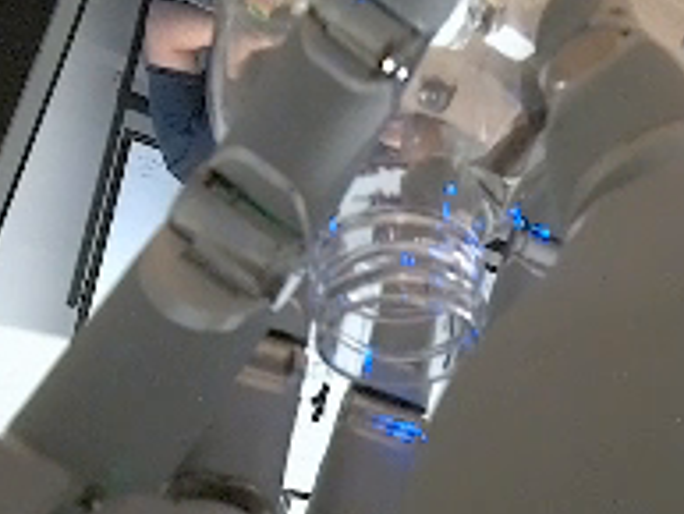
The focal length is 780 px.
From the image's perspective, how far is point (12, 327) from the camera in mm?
2322

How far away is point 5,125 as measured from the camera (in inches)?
33.87

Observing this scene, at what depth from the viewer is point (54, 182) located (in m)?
2.344

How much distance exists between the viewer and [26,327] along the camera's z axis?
233.1 centimetres

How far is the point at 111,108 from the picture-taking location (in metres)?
2.243

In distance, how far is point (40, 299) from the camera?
233.6 cm
